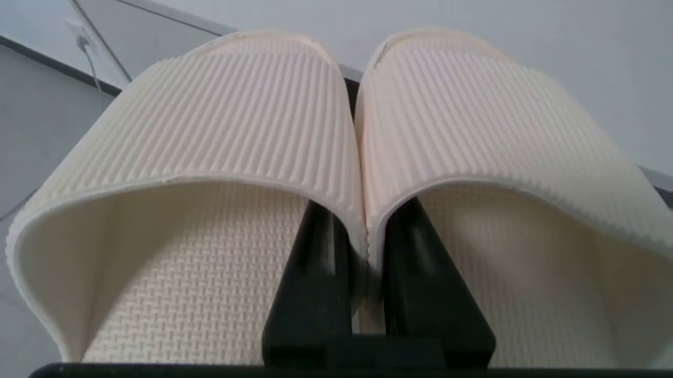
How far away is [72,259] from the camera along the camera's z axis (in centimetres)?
15.8

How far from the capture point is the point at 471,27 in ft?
1.066

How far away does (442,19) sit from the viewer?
0.333m

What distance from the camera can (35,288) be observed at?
0.142 meters

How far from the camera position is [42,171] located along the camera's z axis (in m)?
1.326

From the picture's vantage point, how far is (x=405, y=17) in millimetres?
340

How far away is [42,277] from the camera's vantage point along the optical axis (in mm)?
147
